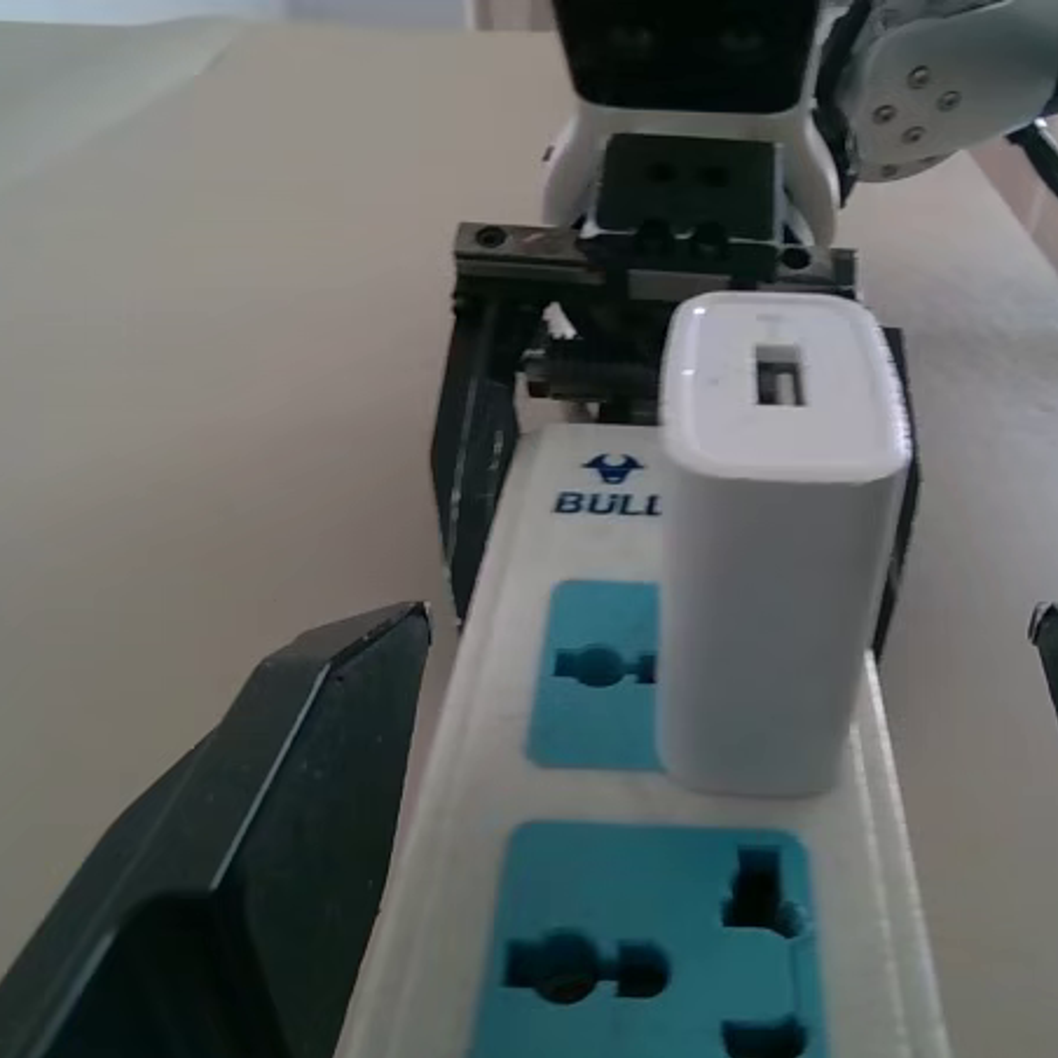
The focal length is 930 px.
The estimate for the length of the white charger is 57 mm.
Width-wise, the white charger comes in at 21 mm.
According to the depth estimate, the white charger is 83 mm from the camera.
